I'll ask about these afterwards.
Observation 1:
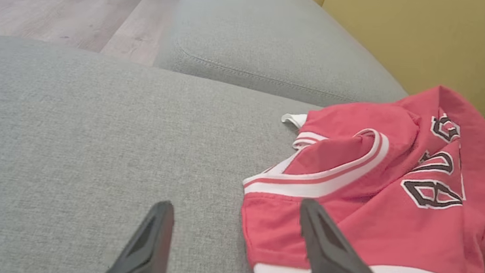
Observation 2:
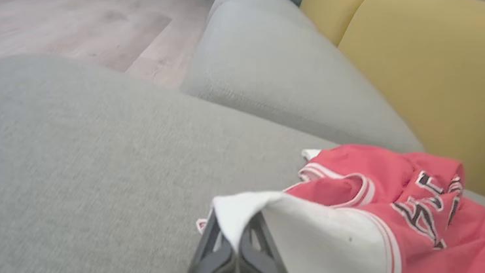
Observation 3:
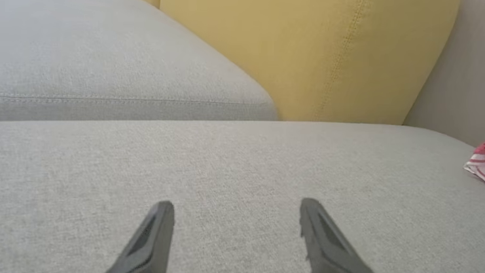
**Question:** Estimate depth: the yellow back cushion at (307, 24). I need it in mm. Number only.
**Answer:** 665

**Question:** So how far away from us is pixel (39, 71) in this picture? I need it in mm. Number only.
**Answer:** 472

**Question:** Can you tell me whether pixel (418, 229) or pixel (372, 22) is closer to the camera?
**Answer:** pixel (418, 229)

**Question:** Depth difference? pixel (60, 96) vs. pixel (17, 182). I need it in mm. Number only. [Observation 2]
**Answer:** 113

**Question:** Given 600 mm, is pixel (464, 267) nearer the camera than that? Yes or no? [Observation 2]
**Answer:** yes

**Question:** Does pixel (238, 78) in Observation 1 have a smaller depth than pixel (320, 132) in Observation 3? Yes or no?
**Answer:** no

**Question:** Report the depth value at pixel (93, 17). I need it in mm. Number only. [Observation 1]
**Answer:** 1546

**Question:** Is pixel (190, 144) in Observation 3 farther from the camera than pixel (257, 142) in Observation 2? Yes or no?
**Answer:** no

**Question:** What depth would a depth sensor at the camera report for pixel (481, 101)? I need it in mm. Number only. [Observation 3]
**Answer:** 675

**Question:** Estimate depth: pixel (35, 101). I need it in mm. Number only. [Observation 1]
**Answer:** 266

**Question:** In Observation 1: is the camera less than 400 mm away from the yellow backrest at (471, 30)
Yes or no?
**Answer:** no

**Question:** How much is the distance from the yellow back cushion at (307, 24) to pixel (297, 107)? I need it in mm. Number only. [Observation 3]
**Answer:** 161

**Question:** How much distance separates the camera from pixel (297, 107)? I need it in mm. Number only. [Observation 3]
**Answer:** 691

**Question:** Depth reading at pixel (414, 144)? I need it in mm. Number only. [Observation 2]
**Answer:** 721

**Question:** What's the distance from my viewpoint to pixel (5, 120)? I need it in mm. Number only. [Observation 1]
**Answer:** 236

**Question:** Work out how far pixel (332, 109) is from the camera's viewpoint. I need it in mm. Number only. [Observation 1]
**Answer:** 332

